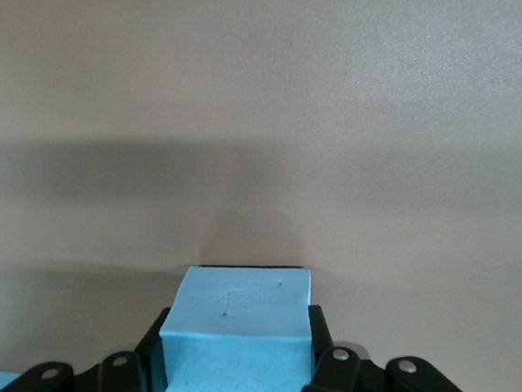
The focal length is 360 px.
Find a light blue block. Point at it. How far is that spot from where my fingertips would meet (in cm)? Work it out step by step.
Where the fingertips would meet: pixel (241, 322), depth: about 16.4 cm
Light blue block: pixel (237, 336), depth: about 12.3 cm
Ahead = object depth - fingertip depth = 12.3 - 16.4 = -4.1 cm
Right of the fingertips: about 0.1 cm
Down from the fingertips: about -1.0 cm
Straight-line distance = sqrt(ahead^2 + right^2 + down^2) = sqrt((-4.1)^2 + 0.1^2 + (-1.0)^2) = 4.2 cm
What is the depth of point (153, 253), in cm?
19.0
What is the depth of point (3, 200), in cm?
18.8
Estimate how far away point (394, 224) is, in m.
0.179
